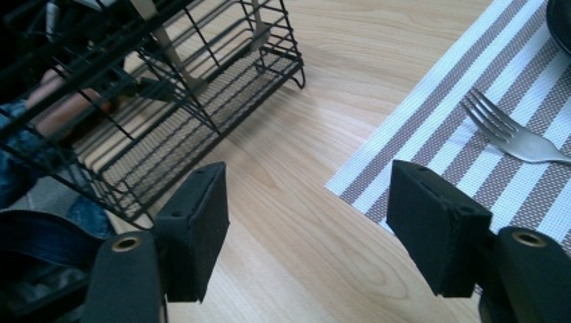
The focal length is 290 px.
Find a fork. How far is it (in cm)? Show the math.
Pixel: (512, 132)
Opposite edges: (462, 100), (548, 162)
Apparent span = √((548 - 462)² + (162 - 100)²) = 106 px
Actual span ≈ 6.9 cm
Depth = focal length · actual span / apparent span = 290 · 6.9 / 106 = 18.9 cm
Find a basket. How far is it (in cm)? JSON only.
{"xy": [167, 86], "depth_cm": 33.6}
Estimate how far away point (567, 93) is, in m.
0.200
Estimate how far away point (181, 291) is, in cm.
7.3
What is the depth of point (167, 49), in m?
0.185
